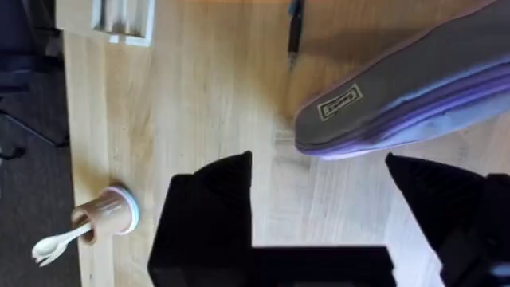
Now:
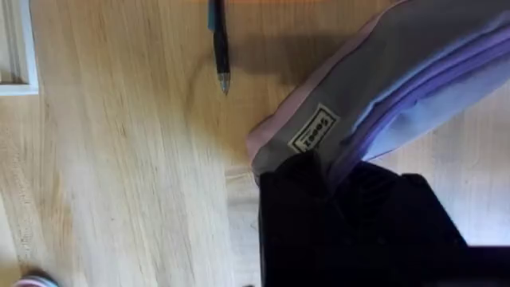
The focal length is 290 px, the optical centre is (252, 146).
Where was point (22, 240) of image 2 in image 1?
[115, 157]
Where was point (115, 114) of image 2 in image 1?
[201, 72]
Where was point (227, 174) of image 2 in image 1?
[277, 135]
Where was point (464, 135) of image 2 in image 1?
[495, 142]
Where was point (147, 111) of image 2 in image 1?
[226, 73]
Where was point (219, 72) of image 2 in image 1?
[289, 50]
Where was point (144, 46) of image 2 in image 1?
[234, 21]
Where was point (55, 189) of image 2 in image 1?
[145, 122]
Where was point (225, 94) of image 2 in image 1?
[290, 70]
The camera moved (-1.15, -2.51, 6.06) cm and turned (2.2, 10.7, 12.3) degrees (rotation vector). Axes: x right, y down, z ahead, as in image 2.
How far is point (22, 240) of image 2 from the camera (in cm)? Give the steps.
Match in image 1: (115, 157)
Lens distortion: small
Without the rotation = (115, 157) rotated by (-2.2, -10.7, -12.3) degrees = (49, 209)
Disparity in y = 209 − 240 = -31 px
Pixels from centre = 209 − 146 = 63 px
Depth = (focal length × move down − pixels from centre × move ahead) ÷ disparity = (290 × (-2.51) − 63 × 6.06) ÷ (-31) = (-727.9 − 381.78) ÷ (-31) = -1109.68 ÷ (-31) = 35.8 cm
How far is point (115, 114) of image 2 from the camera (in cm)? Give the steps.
Match in image 1: (201, 72)
Lens distortion: small
Without the rotation = (201, 72) rotated by (-2.2, -10.7, -12.3) degrees = (129, 99)
Disparity in y = 99 − 114 = -15 px
Pixels from centre = 99 − 146 = -47 px
Depth = (focal length × move down − pixels from centre × move ahead) ÷ disparity = (290 × (-2.51) − (-47) × 6.06) ÷ (-15) = (-727.9 − (-284.82)) ÷ (-15) = -443.08 ÷ (-15) = 29.5 cm
